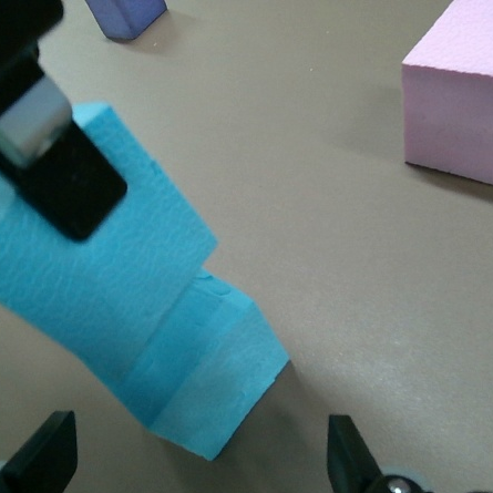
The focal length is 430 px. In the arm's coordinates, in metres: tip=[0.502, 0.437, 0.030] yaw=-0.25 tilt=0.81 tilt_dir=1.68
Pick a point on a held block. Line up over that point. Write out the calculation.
Held block: at (67, 260)
Going straight down, the gripper lands at: (242, 447)
Offset right in the image: about -0.004 m
Offset up in the image: about 0.021 m
Image right, in the arm's axes = (cos(yaw), sin(yaw)) = (cos(-0.25), sin(-0.25)) = (0.969, -0.247)
Image up, in the arm's axes = (-sin(yaw), cos(yaw)) = (0.247, 0.969)
Move = offset right * image right + offset up * image up = -0.004 * (0.969, -0.247) + 0.021 * (0.247, 0.969) = (0.001, 0.021) m
Goal = tip + move = (0.502, 0.437) + (0.001, 0.021) = (0.503, 0.458) m
Distance to move = sqrt(0.001^2 + 0.021^2) = 0.021 m
Lined up before moving (within 0.02 m)? 0.021 >= 0.02, so no
